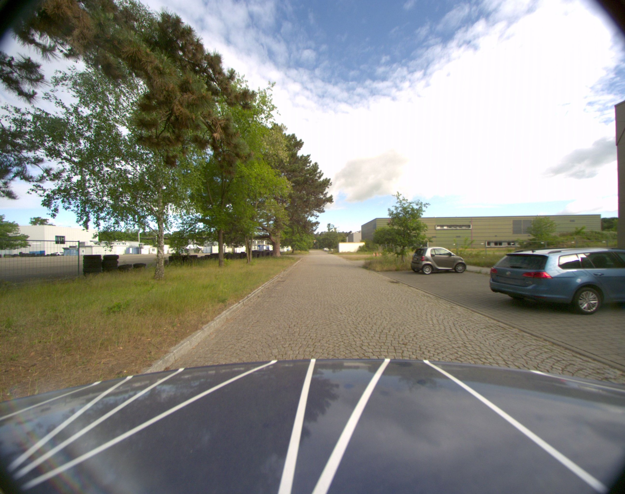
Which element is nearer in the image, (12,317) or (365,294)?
(12,317)

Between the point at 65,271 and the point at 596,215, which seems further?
the point at 596,215

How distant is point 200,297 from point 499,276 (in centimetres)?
798

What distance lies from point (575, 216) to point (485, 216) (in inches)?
1058

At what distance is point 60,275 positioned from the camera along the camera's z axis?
14.4 metres

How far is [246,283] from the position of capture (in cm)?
915

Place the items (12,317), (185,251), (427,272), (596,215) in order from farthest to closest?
(596,215) → (185,251) → (427,272) → (12,317)

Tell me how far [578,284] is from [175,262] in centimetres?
1856

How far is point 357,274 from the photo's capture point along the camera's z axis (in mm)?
14113

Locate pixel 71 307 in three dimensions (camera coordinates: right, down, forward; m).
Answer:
(-5.60, 1.33, 5.07)

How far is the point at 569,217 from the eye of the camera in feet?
218

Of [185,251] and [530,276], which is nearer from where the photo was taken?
[530,276]

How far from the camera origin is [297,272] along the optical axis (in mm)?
15557

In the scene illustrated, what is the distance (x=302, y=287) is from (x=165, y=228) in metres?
5.78

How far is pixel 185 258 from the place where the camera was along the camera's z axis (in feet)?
56.1

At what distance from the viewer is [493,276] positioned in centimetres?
624

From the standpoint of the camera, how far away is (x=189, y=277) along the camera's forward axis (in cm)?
981

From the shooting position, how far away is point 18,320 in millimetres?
4264

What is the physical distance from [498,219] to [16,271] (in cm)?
9429

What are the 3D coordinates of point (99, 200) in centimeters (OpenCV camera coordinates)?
(-785, -179, 804)

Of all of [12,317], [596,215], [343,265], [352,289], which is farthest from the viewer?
[596,215]

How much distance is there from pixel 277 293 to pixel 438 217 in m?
71.5

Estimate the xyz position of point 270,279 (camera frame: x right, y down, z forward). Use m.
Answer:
(-2.22, 1.51, 11.20)
